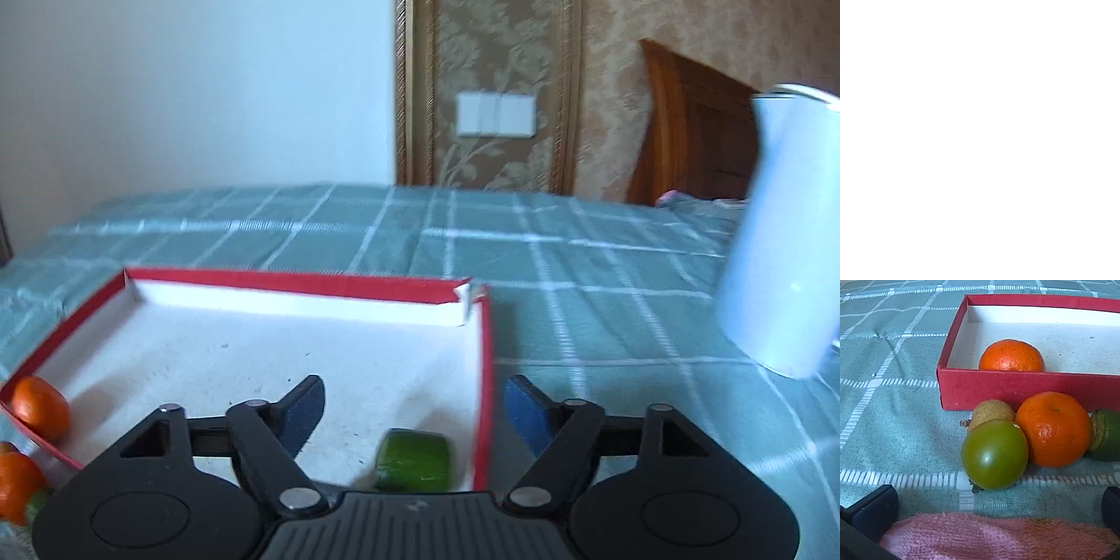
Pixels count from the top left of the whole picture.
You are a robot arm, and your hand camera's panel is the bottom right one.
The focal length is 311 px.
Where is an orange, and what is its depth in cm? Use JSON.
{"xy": [1011, 355], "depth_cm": 20.2}
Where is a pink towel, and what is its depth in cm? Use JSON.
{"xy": [1000, 540], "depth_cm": 11.8}
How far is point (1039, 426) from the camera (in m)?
0.160
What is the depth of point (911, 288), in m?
0.508
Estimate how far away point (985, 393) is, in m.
0.206
